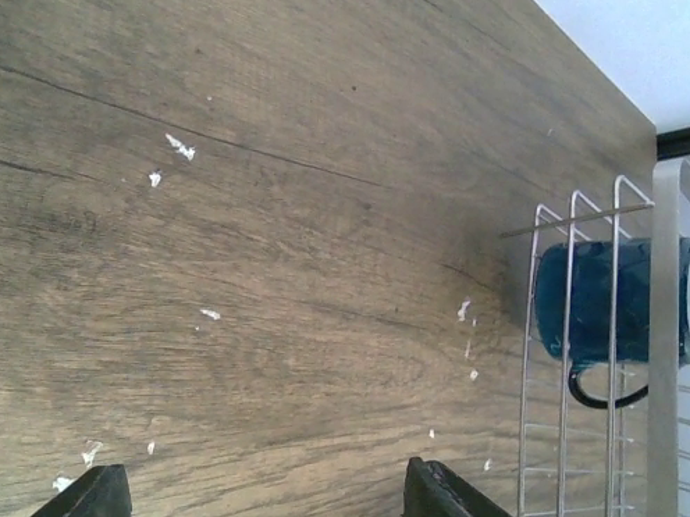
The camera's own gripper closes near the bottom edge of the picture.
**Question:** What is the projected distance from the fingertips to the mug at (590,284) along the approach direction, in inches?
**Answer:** 10 in

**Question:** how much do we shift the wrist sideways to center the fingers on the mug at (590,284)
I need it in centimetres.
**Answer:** right by 21 cm

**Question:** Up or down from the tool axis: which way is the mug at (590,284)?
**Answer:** down

